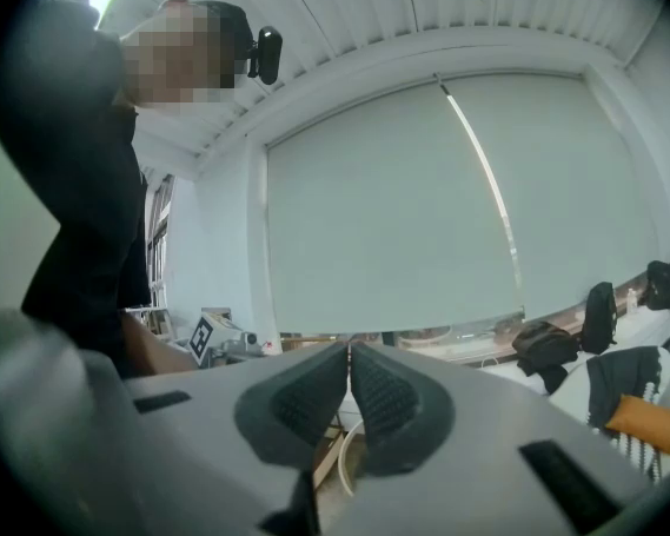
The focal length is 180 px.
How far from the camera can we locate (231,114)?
4.363 ft

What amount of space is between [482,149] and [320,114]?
52.85 inches

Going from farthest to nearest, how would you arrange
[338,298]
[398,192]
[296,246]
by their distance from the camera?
1. [296,246]
2. [338,298]
3. [398,192]

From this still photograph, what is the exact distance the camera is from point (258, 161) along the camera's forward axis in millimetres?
1483

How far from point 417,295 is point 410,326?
196 mm

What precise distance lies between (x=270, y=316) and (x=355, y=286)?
2.494 ft

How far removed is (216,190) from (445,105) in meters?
2.25

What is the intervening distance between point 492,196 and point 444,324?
2.669 ft

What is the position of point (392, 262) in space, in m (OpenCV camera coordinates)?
(0.346, -0.033, 1.029)

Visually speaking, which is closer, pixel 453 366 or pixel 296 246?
pixel 453 366

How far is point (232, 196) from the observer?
1.47m

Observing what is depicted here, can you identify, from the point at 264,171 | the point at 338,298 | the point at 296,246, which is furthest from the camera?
the point at 264,171

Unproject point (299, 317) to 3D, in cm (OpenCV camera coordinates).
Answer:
(-26.9, 37.5, 132.5)

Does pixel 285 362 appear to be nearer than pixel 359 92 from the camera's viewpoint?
Yes

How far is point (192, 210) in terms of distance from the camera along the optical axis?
1.91 m

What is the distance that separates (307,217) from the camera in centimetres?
130.5

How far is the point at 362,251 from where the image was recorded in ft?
3.66

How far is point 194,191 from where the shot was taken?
1.93 metres

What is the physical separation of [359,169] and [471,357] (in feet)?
4.88

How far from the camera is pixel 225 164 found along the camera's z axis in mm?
1589

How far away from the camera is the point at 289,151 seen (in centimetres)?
142.9

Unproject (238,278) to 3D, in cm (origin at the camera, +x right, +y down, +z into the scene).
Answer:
(-78.7, 9.3, 136.9)

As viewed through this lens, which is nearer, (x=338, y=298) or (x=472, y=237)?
(x=472, y=237)
